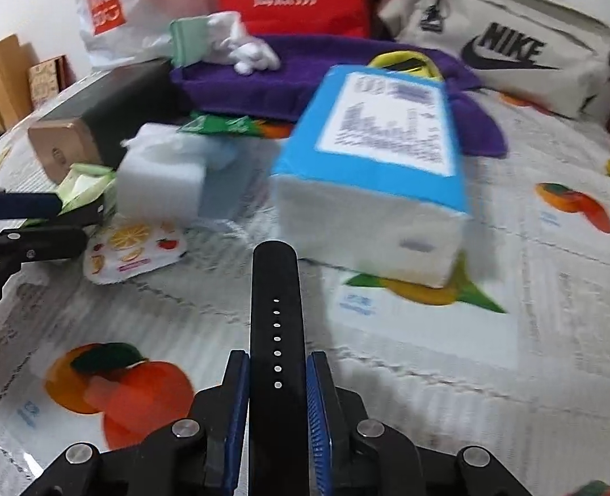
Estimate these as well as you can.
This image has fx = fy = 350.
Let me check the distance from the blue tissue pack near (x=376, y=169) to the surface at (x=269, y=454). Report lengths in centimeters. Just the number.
12.0
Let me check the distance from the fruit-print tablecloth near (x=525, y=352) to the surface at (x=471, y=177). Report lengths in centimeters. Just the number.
14.7
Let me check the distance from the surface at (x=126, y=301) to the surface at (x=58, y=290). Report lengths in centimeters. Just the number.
5.4
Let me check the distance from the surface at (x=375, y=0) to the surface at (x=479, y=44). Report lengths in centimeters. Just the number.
17.1
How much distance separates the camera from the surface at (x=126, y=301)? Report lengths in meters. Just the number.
0.170
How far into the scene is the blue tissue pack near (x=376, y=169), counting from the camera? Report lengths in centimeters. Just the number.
14.9
